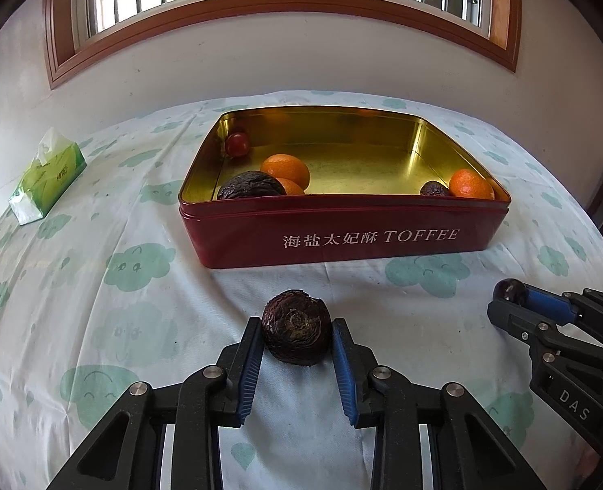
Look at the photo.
(1) Could you estimate how far pixel [159, 243] is from the camera?
Solution: 0.170 m
(2) What is the depth value of the red TOFFEE tin @ [347, 232]?
Solution: 0.143 m
(3) checking depth order, the red cherry @ [237, 143] or the cloud-print tablecloth @ [91, 294] nearer the camera?
Solution: The cloud-print tablecloth
(4) As seen in the photo, which lies farther from the camera: the wrinkled dark passion fruit @ [296, 334] or pixel [313, 77]?
Solution: Pixel [313, 77]
(5) How far does pixel [265, 65] lie from the point of view of this shot?
Solution: 0.518 m
(6) Depth-wise, pixel [243, 142] or pixel [465, 278]: which comes first?
Solution: Pixel [465, 278]
